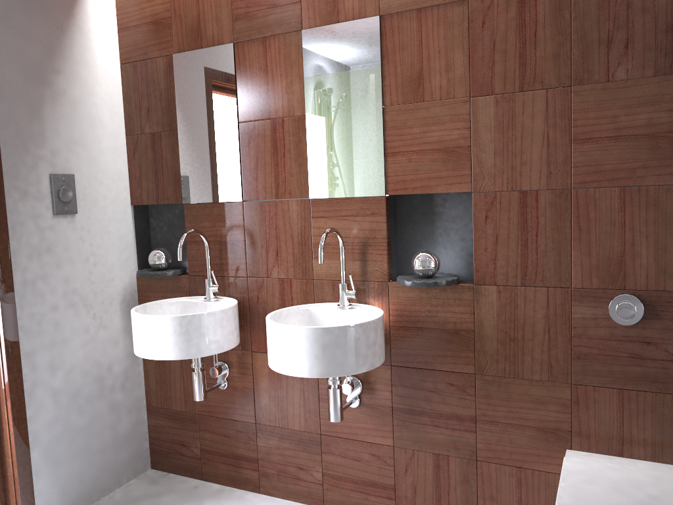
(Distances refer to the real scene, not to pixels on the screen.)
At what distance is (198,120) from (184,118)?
0.25 feet

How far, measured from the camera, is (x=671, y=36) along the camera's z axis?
1680mm

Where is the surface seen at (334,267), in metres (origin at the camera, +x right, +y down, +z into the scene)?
(-0.01, 0.06, 2.25)

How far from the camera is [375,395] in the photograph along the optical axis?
2.24 m

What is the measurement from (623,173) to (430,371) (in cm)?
93

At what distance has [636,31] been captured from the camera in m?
1.72

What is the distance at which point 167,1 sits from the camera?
2.47m

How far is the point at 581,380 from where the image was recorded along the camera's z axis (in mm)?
1892

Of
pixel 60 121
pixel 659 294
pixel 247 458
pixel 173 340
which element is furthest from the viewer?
pixel 247 458

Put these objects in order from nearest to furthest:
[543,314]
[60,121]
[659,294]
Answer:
[659,294]
[543,314]
[60,121]

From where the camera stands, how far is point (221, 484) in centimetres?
263

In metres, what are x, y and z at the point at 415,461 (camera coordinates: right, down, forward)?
(0.30, 0.78, 2.19)

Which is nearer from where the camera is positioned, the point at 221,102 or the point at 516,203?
the point at 516,203

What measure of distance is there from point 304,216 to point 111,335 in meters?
1.06

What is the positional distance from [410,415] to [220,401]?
0.89 metres

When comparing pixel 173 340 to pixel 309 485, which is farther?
pixel 309 485

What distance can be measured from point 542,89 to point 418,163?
0.47 m

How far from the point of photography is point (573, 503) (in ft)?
5.12

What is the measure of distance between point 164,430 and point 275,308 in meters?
0.90

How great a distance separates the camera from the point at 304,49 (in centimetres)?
221

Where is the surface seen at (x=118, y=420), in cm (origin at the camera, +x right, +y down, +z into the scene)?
(-99, 76, 264)

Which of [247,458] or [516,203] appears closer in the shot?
[516,203]

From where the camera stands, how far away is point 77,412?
2.44 m
